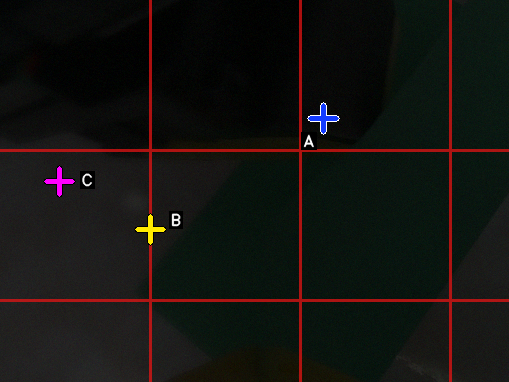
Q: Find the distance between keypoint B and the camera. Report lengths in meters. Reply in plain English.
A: It's 0.169 m away.
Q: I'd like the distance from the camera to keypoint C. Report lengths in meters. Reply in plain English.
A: Keypoint C sits about 0.177 m away.
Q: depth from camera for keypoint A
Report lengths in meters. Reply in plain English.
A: Approximately 0.079 m.
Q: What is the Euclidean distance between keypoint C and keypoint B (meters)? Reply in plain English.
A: About 0.047 m apart.
